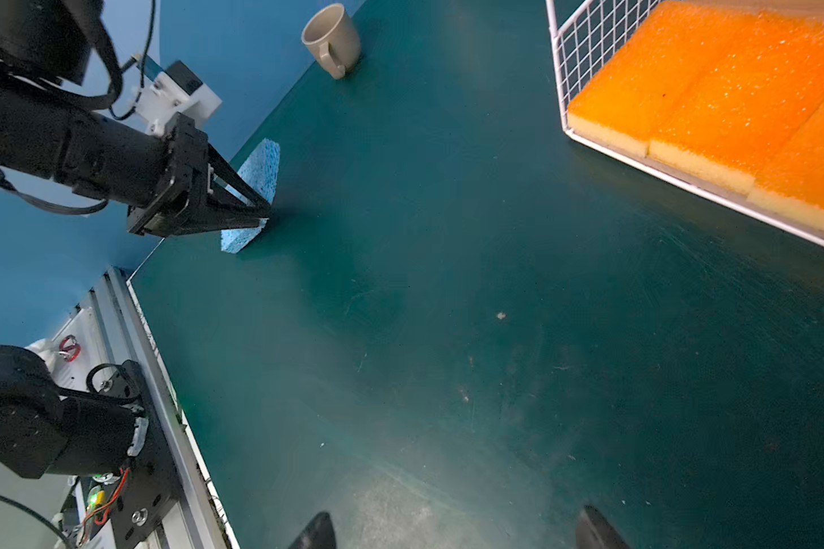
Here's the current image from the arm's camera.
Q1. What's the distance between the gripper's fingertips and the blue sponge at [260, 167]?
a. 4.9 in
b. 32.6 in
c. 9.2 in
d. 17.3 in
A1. d

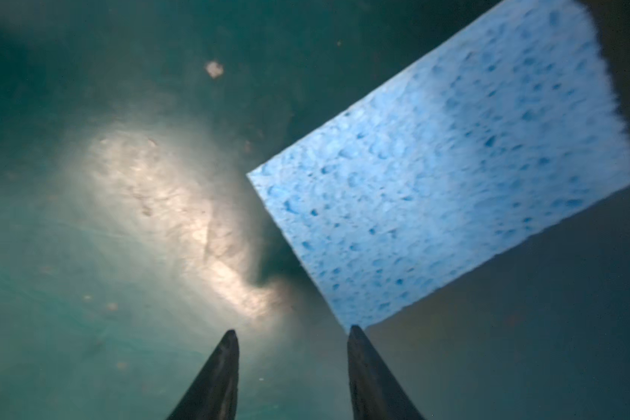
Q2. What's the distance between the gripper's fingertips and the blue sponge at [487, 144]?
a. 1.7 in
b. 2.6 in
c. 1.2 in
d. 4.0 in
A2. d

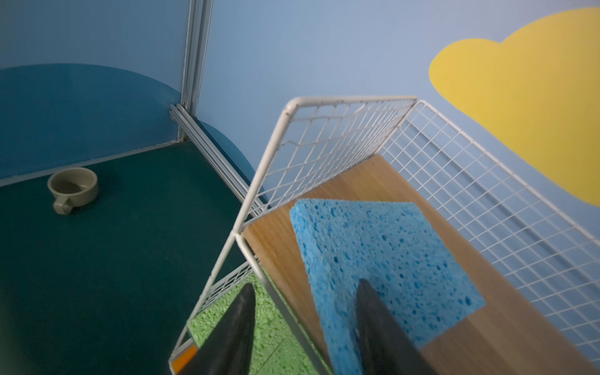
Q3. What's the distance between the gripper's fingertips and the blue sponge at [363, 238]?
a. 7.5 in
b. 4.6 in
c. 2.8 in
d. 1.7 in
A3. d

